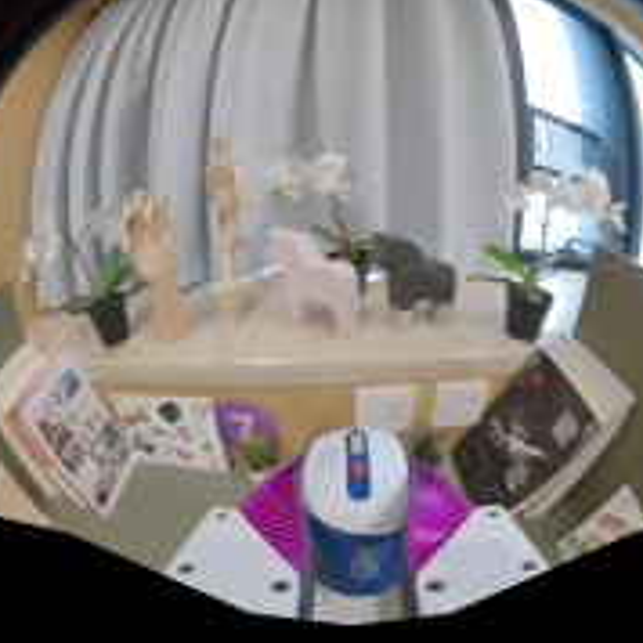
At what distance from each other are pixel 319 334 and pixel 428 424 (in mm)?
223

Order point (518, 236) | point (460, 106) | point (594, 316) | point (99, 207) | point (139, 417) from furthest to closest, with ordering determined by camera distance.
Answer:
point (518, 236), point (99, 207), point (460, 106), point (139, 417), point (594, 316)

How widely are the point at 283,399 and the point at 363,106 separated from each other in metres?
0.61

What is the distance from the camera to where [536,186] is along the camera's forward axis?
35.5 centimetres

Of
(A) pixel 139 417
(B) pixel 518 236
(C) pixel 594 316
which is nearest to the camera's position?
(C) pixel 594 316

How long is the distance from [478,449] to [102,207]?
3.139 ft

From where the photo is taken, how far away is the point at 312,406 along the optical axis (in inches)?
17.76

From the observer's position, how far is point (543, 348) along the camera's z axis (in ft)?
1.27

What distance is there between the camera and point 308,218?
74.4 centimetres

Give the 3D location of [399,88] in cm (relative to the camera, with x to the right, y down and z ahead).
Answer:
(16.6, -55.7, 57.9)

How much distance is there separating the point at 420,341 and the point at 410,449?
18.8 cm

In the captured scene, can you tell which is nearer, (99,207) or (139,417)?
(139,417)

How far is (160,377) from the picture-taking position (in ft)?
1.44

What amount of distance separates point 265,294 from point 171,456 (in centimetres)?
37.4

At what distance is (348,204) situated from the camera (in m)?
0.67

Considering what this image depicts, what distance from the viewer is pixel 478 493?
0.39 metres

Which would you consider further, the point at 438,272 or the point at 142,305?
the point at 142,305

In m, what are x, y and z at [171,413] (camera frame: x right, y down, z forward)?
(-0.250, 0.147, 0.464)

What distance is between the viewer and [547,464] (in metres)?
0.29

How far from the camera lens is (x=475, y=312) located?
0.53 meters

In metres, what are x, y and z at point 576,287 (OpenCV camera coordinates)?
(0.754, -0.117, 0.713)

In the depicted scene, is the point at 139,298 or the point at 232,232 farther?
the point at 139,298

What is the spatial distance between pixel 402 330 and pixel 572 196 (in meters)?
0.32
